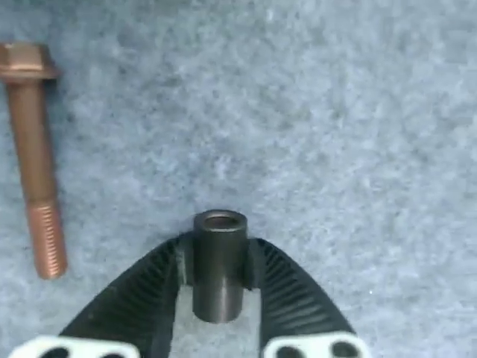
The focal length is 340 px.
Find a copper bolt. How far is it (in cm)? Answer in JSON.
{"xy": [30, 149], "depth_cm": 10.1}
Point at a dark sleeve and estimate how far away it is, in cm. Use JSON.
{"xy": [220, 280], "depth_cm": 10.7}
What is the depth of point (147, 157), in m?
0.111
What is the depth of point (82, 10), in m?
0.099
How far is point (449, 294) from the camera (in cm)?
13.0
